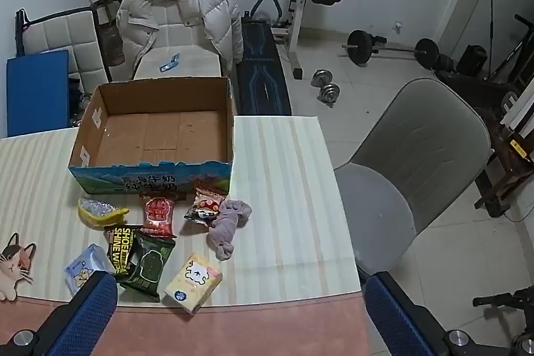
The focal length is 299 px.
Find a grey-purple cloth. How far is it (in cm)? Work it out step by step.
Position in the image: (229, 225)
Opposite edges: (215, 252), (239, 200)
Size in pixels = √((239 − 215)² + (252 − 200)²) = 57 px
Physical size ≈ 11.4 cm
Depth = focal length × physical size ÷ size in pixels = 299 × 11.4 ÷ 57 = 59.8 cm
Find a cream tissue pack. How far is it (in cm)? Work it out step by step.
Position in the image: (193, 283)
Opposite edges: (179, 271), (210, 295)
Size in pixels = √((210 − 179)² + (295 − 271)²) = 39 px
Physical size ≈ 6.8 cm
Depth = focal length × physical size ÷ size in pixels = 299 × 6.8 ÷ 39 = 52.1 cm
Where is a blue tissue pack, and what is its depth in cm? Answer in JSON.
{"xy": [83, 269], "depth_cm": 49.3}
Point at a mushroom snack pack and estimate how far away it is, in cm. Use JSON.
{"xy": [205, 208], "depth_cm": 58.2}
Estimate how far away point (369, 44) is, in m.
1.93
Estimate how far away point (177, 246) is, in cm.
57.1
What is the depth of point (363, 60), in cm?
204.7
